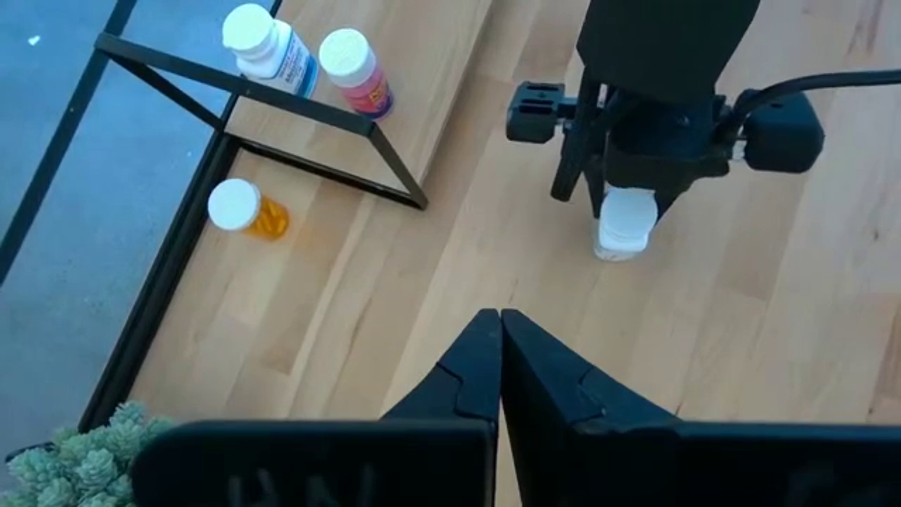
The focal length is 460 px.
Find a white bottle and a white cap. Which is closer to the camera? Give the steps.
White bottle: at (627, 223), depth ≈ 33.4 cm
White cap: at (232, 204), depth ≈ 39.4 cm
Depths: 33.4 < 39.4
Answer: white bottle
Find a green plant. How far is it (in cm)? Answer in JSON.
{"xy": [71, 472], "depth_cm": 31.3}
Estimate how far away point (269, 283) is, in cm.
44.5
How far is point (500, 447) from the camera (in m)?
0.393
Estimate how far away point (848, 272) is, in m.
0.386
